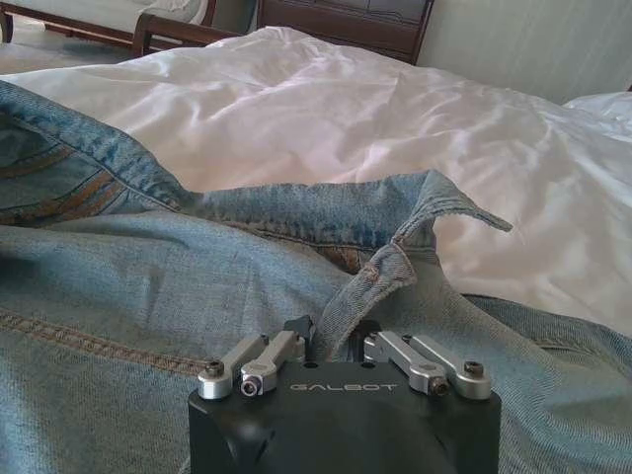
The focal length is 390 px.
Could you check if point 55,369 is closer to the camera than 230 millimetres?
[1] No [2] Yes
[2] Yes
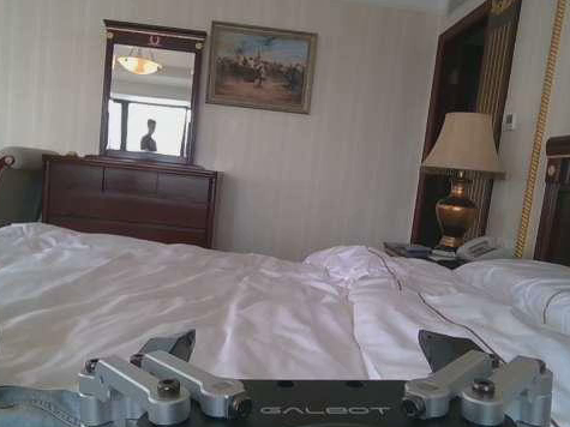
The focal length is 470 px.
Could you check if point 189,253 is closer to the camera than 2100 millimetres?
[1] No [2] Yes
[2] Yes
